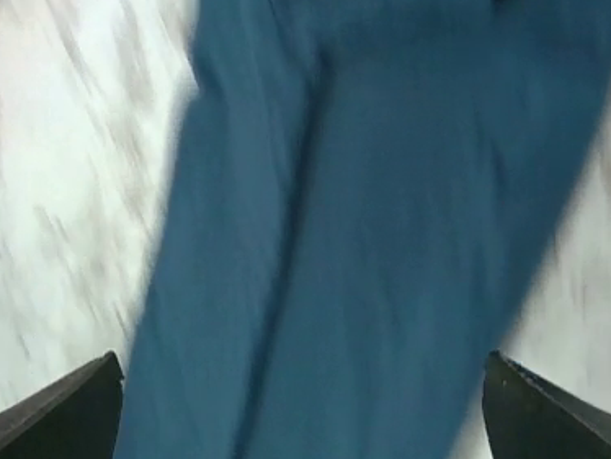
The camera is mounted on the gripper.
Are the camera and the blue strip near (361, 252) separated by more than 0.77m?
Nope.

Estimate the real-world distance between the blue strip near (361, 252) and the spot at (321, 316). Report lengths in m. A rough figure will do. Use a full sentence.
The estimated distance from the spot at (321, 316) to the blue strip near (361, 252) is 0.04m.

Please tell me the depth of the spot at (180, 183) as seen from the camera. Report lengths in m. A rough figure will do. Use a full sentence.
Relative to the camera, the spot at (180, 183) sits at a depth of 0.38m.

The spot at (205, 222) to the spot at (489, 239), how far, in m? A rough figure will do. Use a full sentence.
The straight-line distance between the spot at (205, 222) and the spot at (489, 239) is 0.16m.

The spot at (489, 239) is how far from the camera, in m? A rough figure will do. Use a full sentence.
The range from the camera to the spot at (489, 239) is 0.27m.

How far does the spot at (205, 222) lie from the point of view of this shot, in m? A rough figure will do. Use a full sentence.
The distance between the lens and the spot at (205, 222) is 0.36m.

